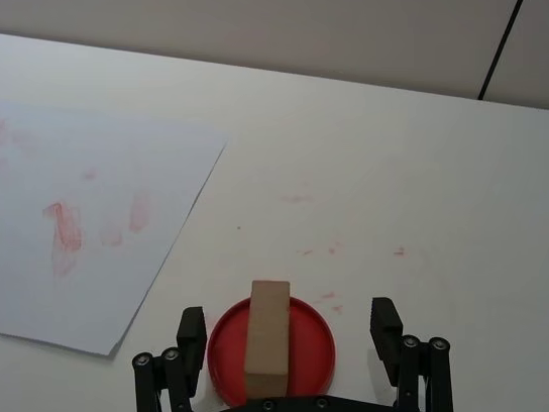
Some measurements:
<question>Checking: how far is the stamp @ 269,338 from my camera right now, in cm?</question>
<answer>18.5</answer>
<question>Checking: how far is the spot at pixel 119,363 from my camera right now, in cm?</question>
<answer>21.0</answer>
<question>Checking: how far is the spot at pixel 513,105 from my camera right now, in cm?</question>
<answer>38.1</answer>
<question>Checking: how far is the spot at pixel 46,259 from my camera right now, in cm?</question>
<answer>25.5</answer>
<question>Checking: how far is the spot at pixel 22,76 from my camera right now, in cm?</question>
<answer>39.8</answer>
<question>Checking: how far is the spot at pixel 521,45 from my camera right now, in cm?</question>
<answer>36.0</answer>
